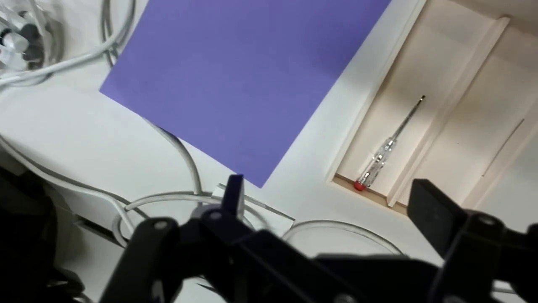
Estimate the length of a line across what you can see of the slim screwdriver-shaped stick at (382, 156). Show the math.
True span ≈ 12.7 cm
Endpoints: (358, 189), (416, 110)
Span in the image = sqrt((416 - 358)^2 + (189 - 110)^2) = 98 px
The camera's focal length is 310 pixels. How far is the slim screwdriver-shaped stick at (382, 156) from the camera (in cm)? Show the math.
Distance from the camera = focal length * true span / span in the image = 310 * 12.7 / 98 = 40.2 cm
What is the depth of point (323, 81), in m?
0.40
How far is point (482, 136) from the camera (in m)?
0.38
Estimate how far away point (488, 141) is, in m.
0.38
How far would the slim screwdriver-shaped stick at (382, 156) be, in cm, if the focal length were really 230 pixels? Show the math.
Distance from the camera = focal length * true span / span in the image = 230 * 12.7 / 98 = 29.8 cm
